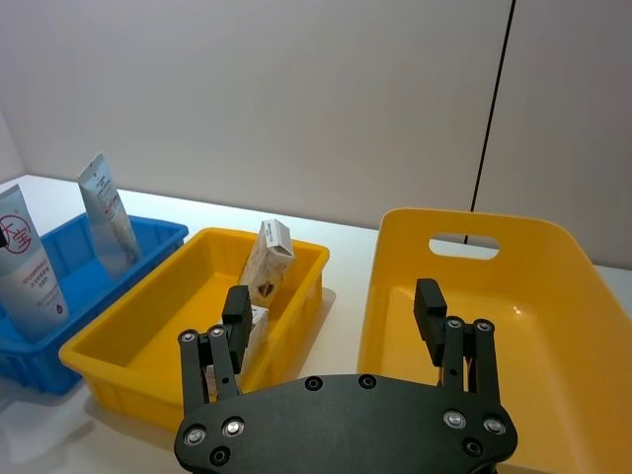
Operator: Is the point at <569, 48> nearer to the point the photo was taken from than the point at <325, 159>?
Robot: yes
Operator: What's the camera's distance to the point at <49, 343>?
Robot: Looks like 13.5 inches.
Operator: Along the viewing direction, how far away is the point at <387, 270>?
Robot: 19.3 inches, roughly.
